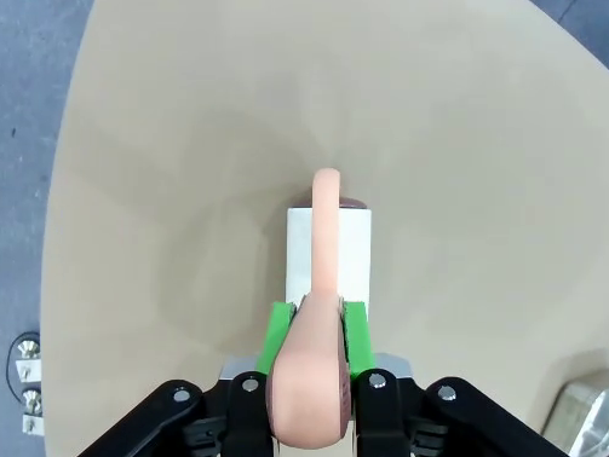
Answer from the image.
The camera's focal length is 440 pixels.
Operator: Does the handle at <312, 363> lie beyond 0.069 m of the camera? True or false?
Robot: True
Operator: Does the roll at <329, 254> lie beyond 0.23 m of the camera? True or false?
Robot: False
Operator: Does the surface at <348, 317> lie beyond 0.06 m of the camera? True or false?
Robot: True
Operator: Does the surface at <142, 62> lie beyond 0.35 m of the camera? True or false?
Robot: False
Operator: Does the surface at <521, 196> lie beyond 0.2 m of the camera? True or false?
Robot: True
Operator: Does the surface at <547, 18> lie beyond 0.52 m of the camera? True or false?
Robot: False
